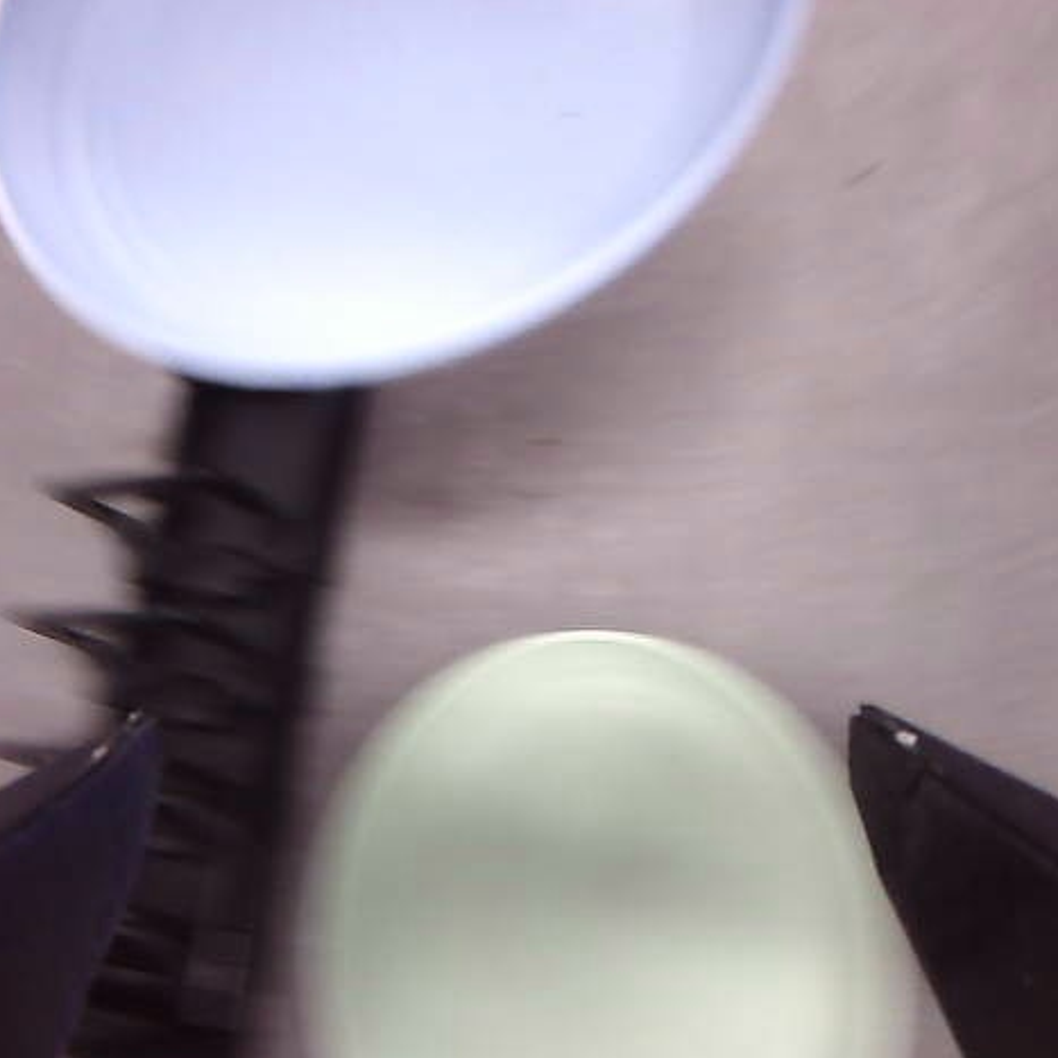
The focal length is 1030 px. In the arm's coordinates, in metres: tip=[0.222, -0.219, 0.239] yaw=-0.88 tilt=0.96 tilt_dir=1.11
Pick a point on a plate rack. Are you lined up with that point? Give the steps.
Plate rack: pixel (220, 744)
Where the gripper would land, going straight down: (902, 937)
Offset right in the picture ≈ -0.260 m
Offset up in the picture ≈ 0.092 m
Picture right, in the arm's axes = (cos(yaw), sin(yaw)) = (cos(-0.88), sin(-0.88)) = (0.637, -0.771)
Picture up, in the arm's axes = (-sin(yaw), cos(yaw)) = (0.771, 0.637)
Move = offset right × picture right + offset up × picture up = -0.260 × (0.637, -0.771) + 0.092 × (0.771, 0.637) = (-0.095, 0.259) m
New position = tip + move = (0.222, -0.219) + (-0.095, 0.259) = (0.127, 0.040) m
Distance to move = √((-0.095)² + 0.259²) = 0.276 m
Lined up (within 0.02 m)? 0.276 ≥ 0.02, so no
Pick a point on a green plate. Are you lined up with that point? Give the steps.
Green plate: pixel (603, 864)
Where the gripper would land, going straight down: (902, 937)
Offset right in the picture ≈ -0.092 m
Offset up in the picture ≈ 0.028 m
Picture right, in the arm's axes = (cos(yaw), sin(yaw)) = (cos(-0.88), sin(-0.88)) = (0.637, -0.771)
Picture up, in the arm's axes = (-sin(yaw), cos(yaw)) = (0.771, 0.637)
Move = offset right × picture right + offset up × picture up = -0.092 × (0.637, -0.771) + 0.028 × (0.771, 0.637) = (-0.037, 0.089) m
New position = tip + move = (0.222, -0.219) + (-0.037, 0.089) = (0.185, -0.130) m
Distance to move = √((-0.037)² + 0.089²) = 0.096 m
Lined up (within 0.02 m)? 0.096 ≥ 0.02, so no
